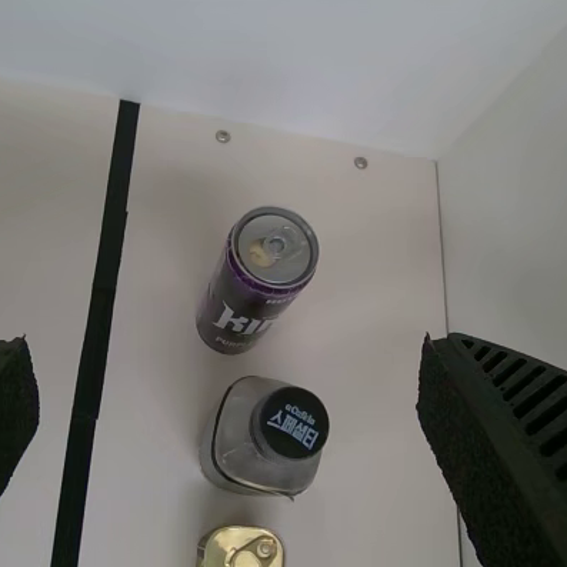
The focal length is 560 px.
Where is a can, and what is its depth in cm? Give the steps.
Pixel: (269, 260)
Endpoints: (217, 265), (293, 297)
Apparent size = √((293 - 217)² + (297 - 265)²) = 82 px
Physical size ≈ 5.3 cm
Distance from the camera = focal length × physical size / apparent size = 560 × 5.3 / 82 = 36.2 cm
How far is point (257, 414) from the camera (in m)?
0.292
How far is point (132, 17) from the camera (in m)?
0.433
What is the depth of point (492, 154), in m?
0.496
